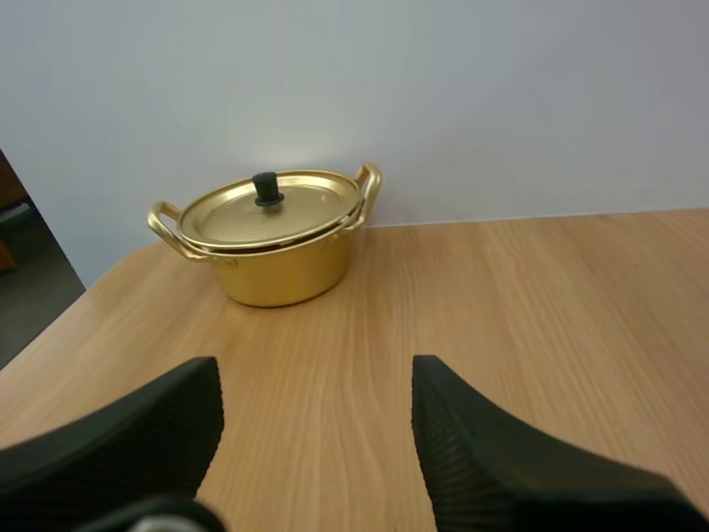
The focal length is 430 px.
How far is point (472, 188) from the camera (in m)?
0.47
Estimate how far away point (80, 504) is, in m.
0.07
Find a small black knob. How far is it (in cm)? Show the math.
Location: (267, 186)
Opposite edges: (263, 172), (270, 206)
Apparent size = √((270 − 263)² + (206 − 172)²) = 35 px
Actual size ≈ 3.1 cm
Distance = focal length × actual size / apparent size = 430 × 3.1 / 35 = 38.1 cm
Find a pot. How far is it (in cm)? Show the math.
Location: (283, 261)
Opposite edges: (262, 172), (274, 306)
Apparent size = √((274 − 262)² + (306 − 172)²) = 135 px
Actual size ≈ 12.1 cm
Distance = focal length × actual size / apparent size = 430 × 12.1 / 135 = 38.5 cm
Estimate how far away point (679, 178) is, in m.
0.45
